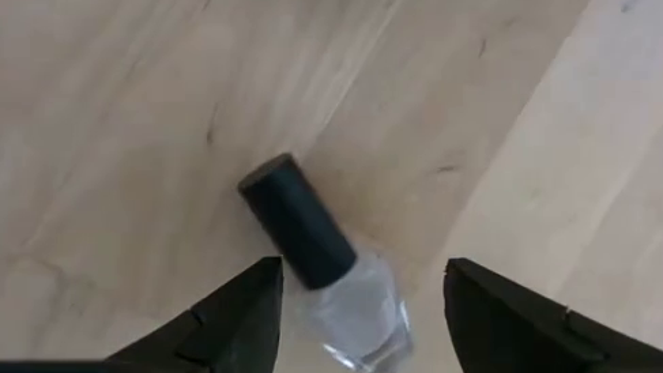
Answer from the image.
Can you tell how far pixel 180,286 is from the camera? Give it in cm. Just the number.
10.8
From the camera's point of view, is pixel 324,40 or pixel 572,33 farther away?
pixel 572,33
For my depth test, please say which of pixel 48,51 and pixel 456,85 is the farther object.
pixel 456,85
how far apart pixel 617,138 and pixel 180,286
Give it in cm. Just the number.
14.2
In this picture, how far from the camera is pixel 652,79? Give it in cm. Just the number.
14.7
